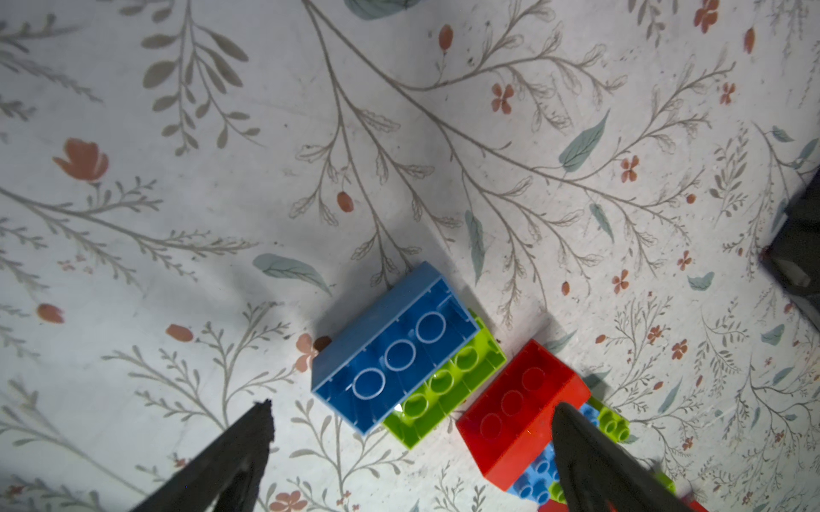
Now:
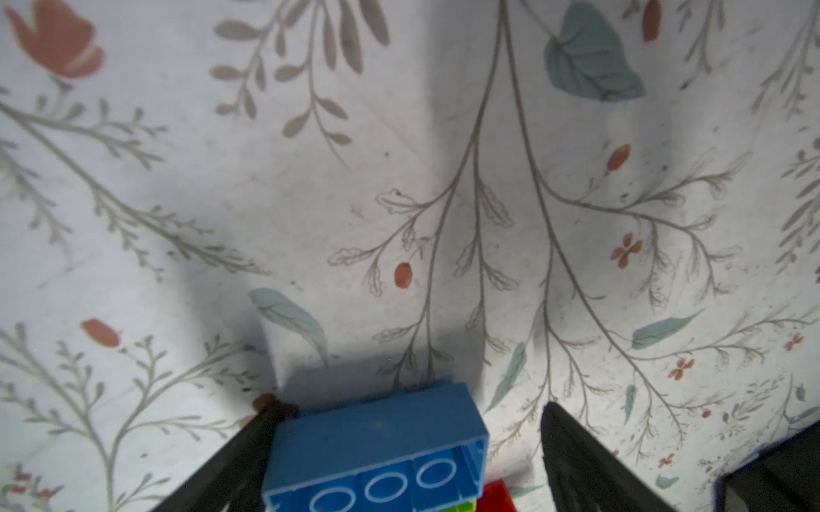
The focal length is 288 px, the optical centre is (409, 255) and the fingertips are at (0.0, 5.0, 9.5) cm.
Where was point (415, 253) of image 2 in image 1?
[343, 181]
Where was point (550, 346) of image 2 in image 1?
[493, 203]
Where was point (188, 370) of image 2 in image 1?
[242, 338]
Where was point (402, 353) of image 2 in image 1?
[379, 261]
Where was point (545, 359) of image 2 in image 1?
[496, 215]
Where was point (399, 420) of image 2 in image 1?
[387, 303]
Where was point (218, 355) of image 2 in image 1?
[256, 318]
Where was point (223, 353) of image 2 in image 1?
[258, 315]
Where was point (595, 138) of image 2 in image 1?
[418, 34]
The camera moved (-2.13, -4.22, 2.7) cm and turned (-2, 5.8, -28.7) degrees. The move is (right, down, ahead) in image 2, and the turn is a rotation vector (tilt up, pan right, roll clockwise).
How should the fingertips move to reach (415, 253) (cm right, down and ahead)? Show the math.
In image 1: (343, 181)
Lens distortion: small
With the camera's turn undone = (343, 181) rotated by (2, -5.8, 28.7) degrees = (360, 138)
Parallax in y = 138 - 253 = -115 px
Pixels from centre = 138 - 255 = -117 px
Depth = (focal length · move down - pixels from centre · move ahead) / parallax = (288 · (-4.22) - (-117) · 2.7) / (-115) = (-1215.36 - (-315.9)) / (-115) = -899.46 / (-115) = 7.8 cm
Right of the camera = (x - centre x) · depth / focal length = (415 - 409) · 7.8 / 288 = 0.2 cm
Down from the camera = (y - centre y) · depth / focal length = (253 - 255) · 7.8 / 288 = -0.1 cm
Offset = (right, down, depth) - fingertips = (0.2, -0.1, 7.8) - (0.0, 5.0, 9.5) = (0.2, -5.1, -1.7) cm
Is that point where the fingertips would close? no
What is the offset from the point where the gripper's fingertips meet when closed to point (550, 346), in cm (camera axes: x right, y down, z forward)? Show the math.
In image 1: (493, 203)
Lens distortion: small
With the camera's turn undone = (493, 203) rotated by (2, -5.8, 28.7) degrees = (480, 233)
Parallax in y = 233 - 346 = -113 px
Pixels from centre = 233 - 255 = -22 px
Depth = (focal length · move down - pixels from centre · move ahead) / parallax = (288 · (-4.22) - (-22) · 2.7) / (-113) = (-1215.36 - (-59.4)) / (-113) = -1155.96 / (-113) = 10.2 cm
Right of the camera ≈ 5.1 cm
Down from the camera ≈ 3.1 cm
Offset = (right, down, depth) - fingertips = (5.1, 3.1, 10.2) - (0.0, 5.0, 9.5) = (5.1, -1.9, 0.7) cm
Is that point where the fingertips would close? no
